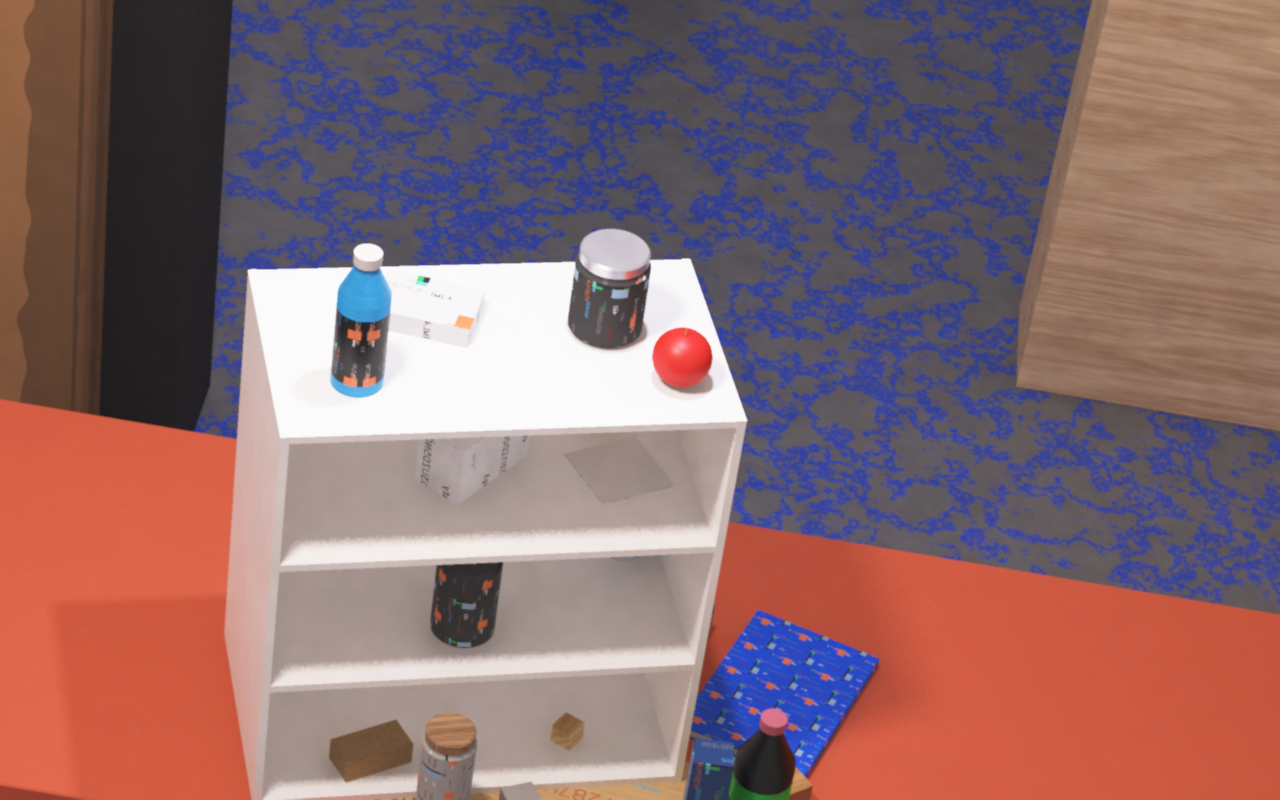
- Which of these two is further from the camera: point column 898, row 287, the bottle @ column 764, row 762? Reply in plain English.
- It would be point column 898, row 287.
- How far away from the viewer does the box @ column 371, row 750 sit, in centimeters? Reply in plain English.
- About 405cm from the camera.
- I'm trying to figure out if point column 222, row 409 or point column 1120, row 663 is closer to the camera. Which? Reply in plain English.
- That's point column 1120, row 663.
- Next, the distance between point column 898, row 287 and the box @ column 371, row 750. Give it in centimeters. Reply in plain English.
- Close to 223cm.
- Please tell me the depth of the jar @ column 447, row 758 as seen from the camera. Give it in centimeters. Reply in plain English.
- I'd say 394cm.
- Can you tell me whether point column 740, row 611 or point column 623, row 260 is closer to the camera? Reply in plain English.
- Point column 623, row 260, it seems.
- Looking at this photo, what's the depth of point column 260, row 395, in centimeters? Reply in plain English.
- 382cm from the camera.
